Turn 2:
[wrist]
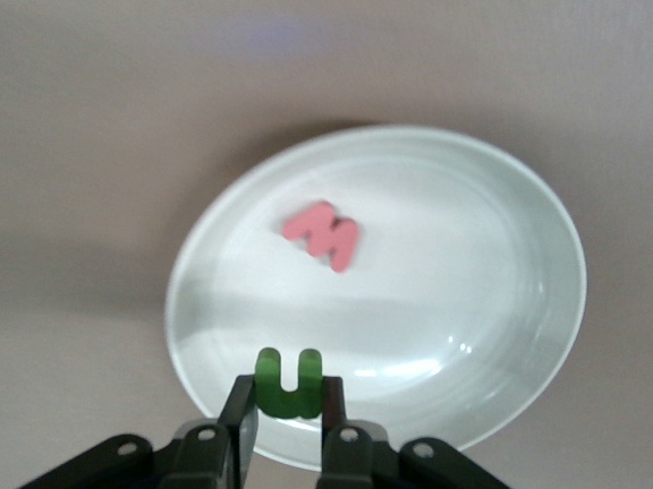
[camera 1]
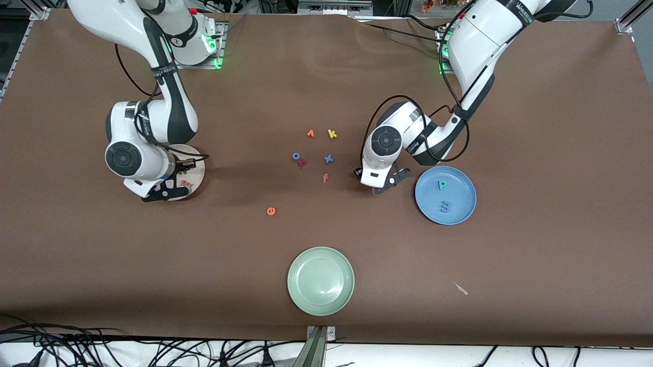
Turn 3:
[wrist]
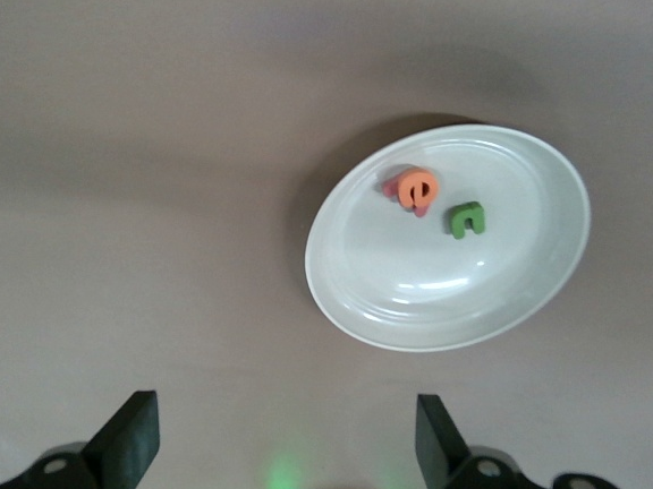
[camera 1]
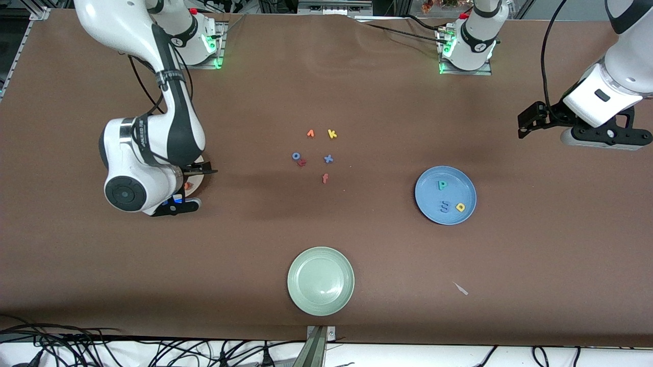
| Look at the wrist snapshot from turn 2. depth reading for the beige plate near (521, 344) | 234 millimetres |
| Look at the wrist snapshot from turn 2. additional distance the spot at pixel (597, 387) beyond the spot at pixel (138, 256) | 60 millimetres |
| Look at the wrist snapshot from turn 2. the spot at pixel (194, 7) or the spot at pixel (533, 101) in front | the spot at pixel (194, 7) |
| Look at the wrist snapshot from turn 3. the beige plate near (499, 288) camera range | 355 millimetres |
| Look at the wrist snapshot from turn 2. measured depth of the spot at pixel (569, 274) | 206 millimetres |
